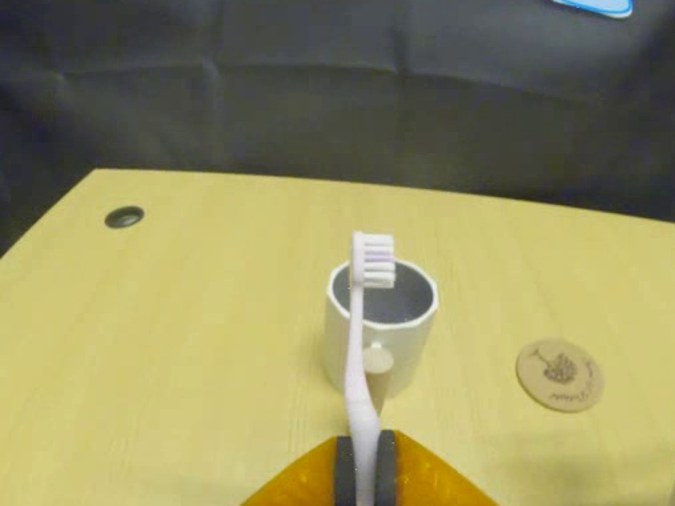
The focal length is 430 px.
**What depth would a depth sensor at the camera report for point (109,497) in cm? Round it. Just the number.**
23

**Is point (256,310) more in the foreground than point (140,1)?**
yep

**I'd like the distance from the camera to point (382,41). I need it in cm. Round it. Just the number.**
60

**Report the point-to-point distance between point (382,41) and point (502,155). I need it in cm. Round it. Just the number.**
30

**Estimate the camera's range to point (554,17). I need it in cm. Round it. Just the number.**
54

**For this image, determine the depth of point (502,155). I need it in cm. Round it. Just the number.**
69

